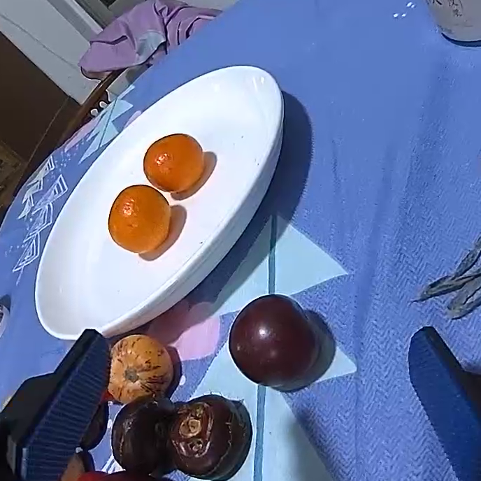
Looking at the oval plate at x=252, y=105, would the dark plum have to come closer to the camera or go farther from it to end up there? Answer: Farther.
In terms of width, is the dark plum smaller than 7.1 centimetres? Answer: Yes.
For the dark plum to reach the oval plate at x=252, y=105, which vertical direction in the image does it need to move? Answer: Up.
